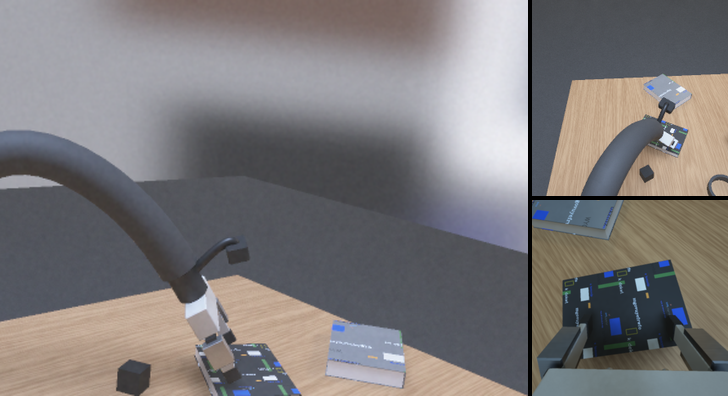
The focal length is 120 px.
What's the distance from my viewpoint to the spot at pixel <596, 292>? (Unit: centimeters) A rough figure will do.
Answer: 19 centimetres.
Could you tell me how far apart the book at <625, 308> and the spot at pixel <722, 292> really are? (Unit: centimeters) A rough figure will do.
Answer: 15 centimetres.
Which is further off, the book at <625, 308> or the spot at pixel <681, 241>?
Answer: The spot at pixel <681, 241>.
I'd like the distance from the camera to the spot at pixel <689, 271>. (Unit: centimeters) A rough figure will do.
Answer: 21 centimetres.
